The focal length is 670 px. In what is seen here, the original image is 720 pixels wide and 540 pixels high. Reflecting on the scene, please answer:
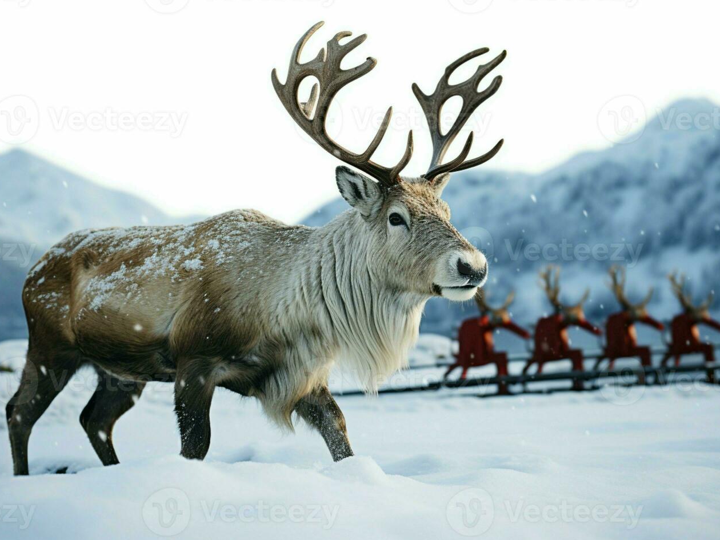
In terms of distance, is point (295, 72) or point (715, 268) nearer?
point (295, 72)

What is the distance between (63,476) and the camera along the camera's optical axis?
2426 mm

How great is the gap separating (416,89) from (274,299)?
1680mm

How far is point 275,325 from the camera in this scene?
3.74 metres

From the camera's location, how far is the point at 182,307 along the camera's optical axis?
12.6 ft

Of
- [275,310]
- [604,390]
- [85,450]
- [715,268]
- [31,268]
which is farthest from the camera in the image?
[715,268]

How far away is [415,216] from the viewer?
3.69 m

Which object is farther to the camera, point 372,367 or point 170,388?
point 170,388

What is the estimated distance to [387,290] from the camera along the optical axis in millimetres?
3825

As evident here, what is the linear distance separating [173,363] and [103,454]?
1.10m

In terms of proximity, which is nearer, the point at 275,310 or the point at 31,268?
the point at 275,310

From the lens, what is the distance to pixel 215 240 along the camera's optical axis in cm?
413

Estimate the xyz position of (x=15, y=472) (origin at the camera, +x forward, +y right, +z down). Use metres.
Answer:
(4.30, -2.20, 1.30)

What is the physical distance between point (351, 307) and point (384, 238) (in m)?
0.45

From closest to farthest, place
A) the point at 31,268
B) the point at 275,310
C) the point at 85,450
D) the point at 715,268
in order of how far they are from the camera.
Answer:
the point at 275,310 → the point at 31,268 → the point at 85,450 → the point at 715,268

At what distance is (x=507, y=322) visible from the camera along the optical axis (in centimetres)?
1088

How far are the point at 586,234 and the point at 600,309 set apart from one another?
8428mm

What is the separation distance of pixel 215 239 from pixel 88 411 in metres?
1.58

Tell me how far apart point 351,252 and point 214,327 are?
0.89 m

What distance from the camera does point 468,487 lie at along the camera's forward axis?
119 inches

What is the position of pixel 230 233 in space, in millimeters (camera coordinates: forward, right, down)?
(4177, -804, -227)

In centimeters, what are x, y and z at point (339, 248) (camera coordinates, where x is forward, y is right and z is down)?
(399, -12, -13)

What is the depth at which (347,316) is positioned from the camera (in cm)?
386
